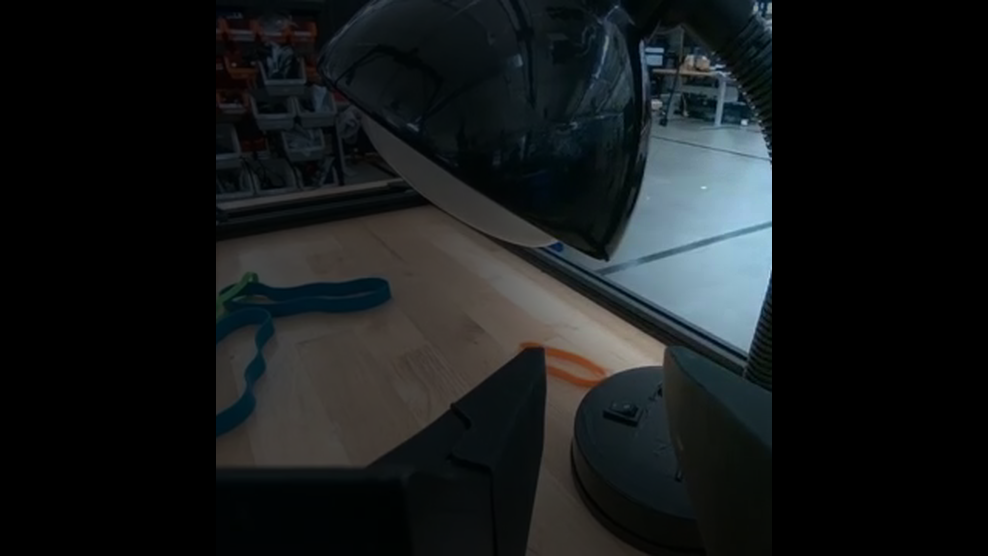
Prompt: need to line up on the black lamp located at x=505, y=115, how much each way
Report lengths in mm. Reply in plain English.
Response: Move 26 millimetres left and 49 millimetres up.

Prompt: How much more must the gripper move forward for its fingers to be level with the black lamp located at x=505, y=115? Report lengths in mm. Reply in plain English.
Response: The black lamp located at x=505, y=115 is 75 millimetres ahead.

